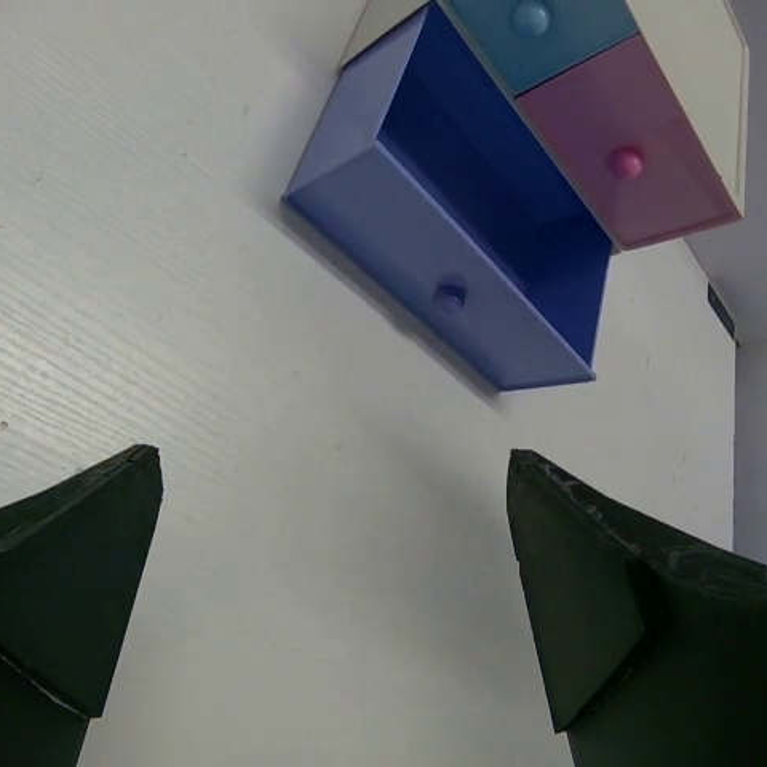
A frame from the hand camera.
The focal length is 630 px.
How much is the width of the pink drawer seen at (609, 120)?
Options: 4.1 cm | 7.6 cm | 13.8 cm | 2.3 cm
7.6 cm
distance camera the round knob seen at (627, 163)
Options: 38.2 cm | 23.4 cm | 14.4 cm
38.2 cm
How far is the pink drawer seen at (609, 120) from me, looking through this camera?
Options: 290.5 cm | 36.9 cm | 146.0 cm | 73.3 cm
36.9 cm
